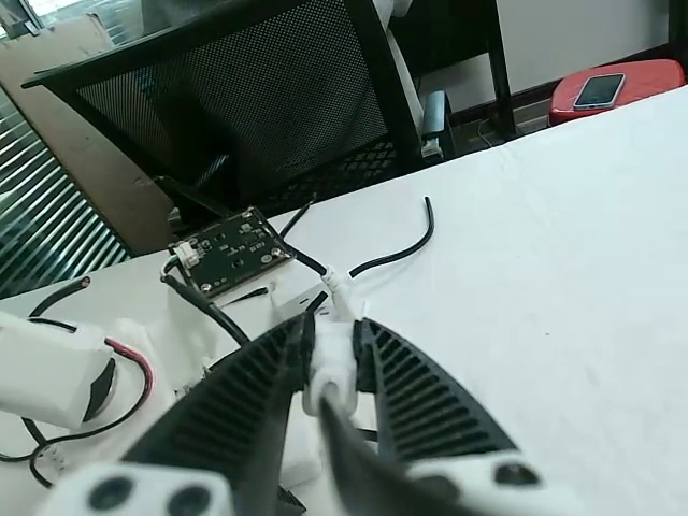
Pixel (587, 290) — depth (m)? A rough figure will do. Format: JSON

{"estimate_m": 0.28}

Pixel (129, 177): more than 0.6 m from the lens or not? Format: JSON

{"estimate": true}

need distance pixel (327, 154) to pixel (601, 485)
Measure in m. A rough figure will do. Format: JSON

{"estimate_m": 0.58}

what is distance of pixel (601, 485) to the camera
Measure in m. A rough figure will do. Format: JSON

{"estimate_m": 0.20}

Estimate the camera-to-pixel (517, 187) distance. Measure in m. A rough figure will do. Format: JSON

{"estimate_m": 0.38}

